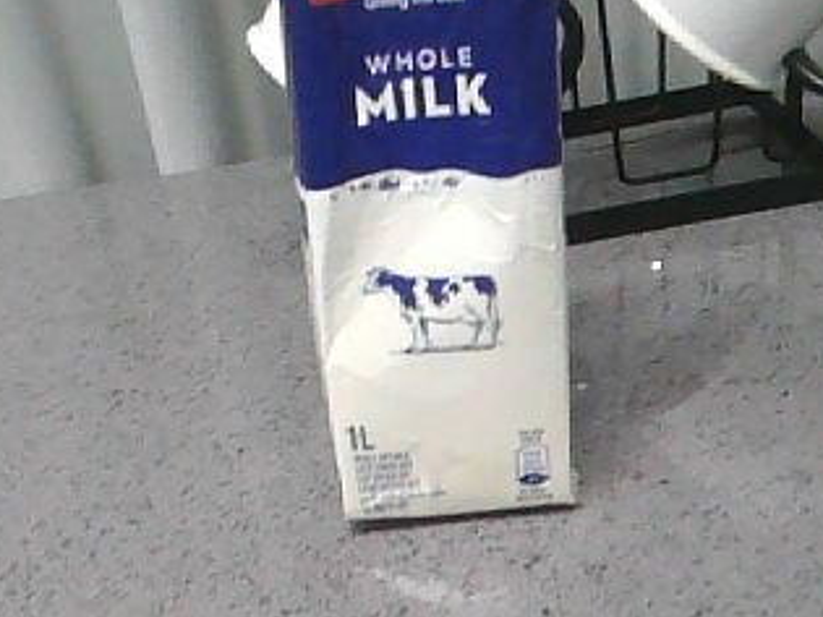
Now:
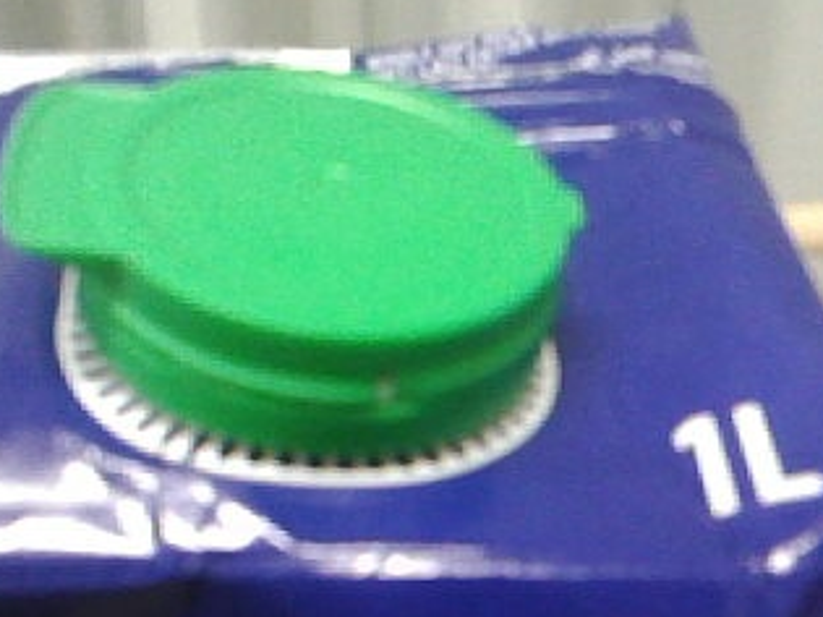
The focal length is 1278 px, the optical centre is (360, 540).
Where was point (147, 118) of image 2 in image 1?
out of view
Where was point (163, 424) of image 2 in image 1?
out of view
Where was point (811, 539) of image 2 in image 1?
out of view
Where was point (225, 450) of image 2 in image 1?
out of view
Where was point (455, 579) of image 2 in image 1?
out of view
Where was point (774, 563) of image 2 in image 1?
out of view
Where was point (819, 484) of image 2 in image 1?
out of view
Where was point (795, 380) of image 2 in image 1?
out of view
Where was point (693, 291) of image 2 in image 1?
out of view
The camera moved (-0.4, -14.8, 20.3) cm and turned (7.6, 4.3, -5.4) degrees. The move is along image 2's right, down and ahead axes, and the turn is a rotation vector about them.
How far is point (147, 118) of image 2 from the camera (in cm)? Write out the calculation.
In image 1: out of view, so can't triangulate
Depth by eye ≈ 7.0 cm
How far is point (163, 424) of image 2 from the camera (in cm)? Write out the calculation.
In image 1: out of view, so can't triangulate
Depth by eye ≈ 6.6 cm
